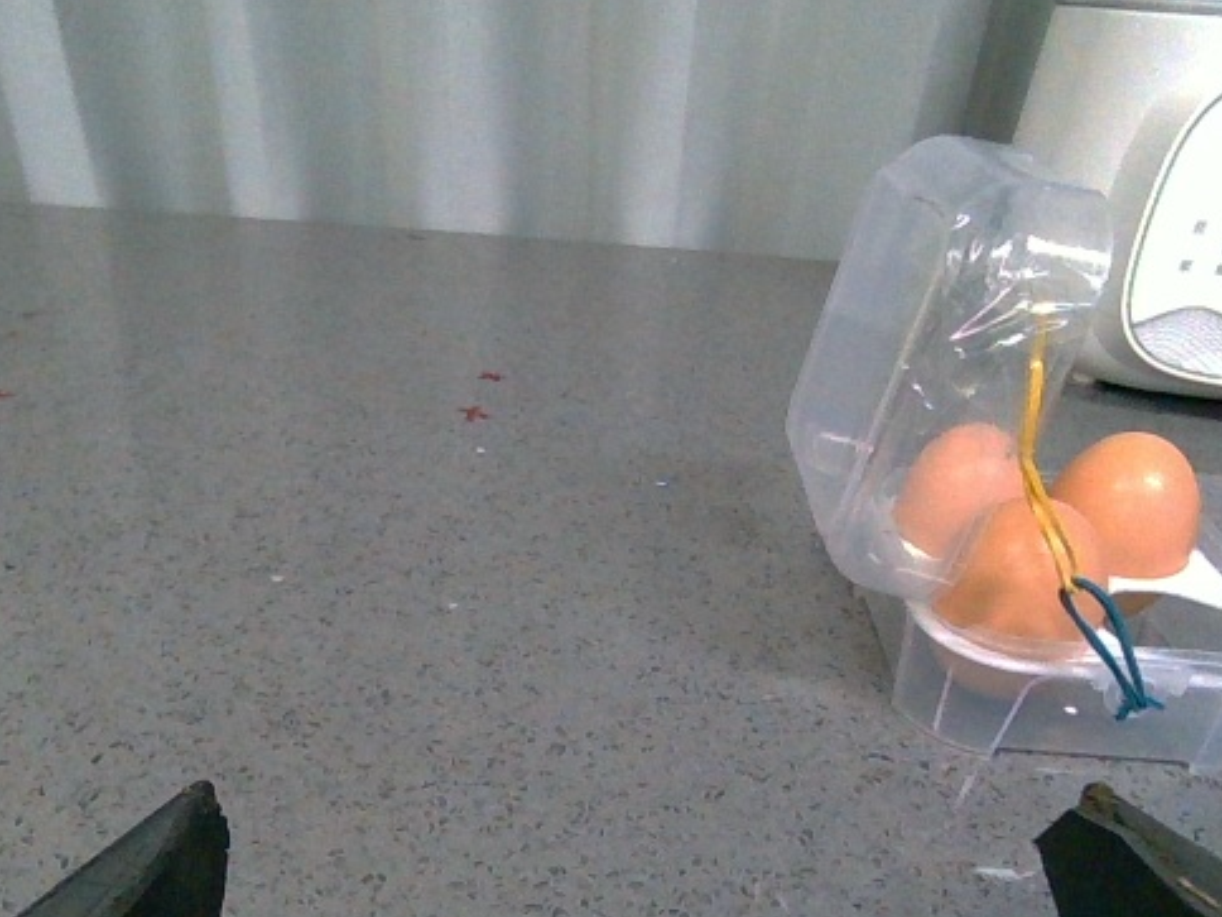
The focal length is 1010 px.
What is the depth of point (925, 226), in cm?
23.0
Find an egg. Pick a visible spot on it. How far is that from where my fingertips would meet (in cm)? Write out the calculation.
Where the fingertips would meet: pixel (634, 821), depth ≈ 10.2 cm
Egg: pixel (1134, 486), depth ≈ 28.3 cm
Forward = object depth − fingertip depth = 28.3 − 10.2 = 18.1 cm
Right of the fingertips ≈ 15.8 cm
Down from the fingertips ≈ -5.6 cm
Total distance = √(forward² + right² + down²) = √(18.1² + 15.8² + (-5.6)²) = 24.7 cm
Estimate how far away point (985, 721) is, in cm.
26.2
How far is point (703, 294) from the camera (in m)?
0.645
